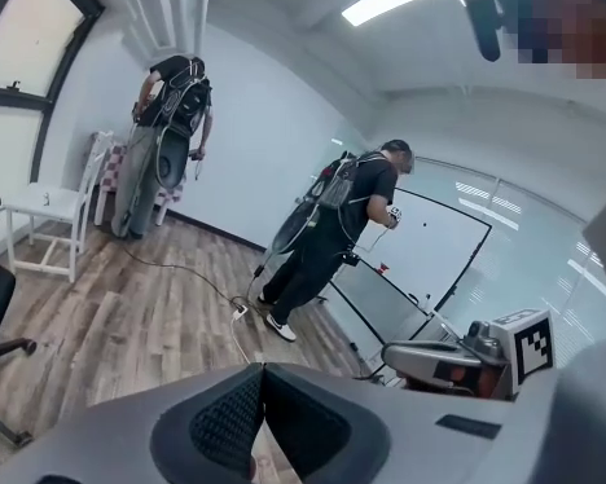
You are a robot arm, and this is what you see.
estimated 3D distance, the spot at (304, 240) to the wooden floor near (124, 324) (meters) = 1.26
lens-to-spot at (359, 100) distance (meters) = 2.83
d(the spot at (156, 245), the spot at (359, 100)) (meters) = 3.47
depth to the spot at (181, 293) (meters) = 1.21
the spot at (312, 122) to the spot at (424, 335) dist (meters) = 2.84
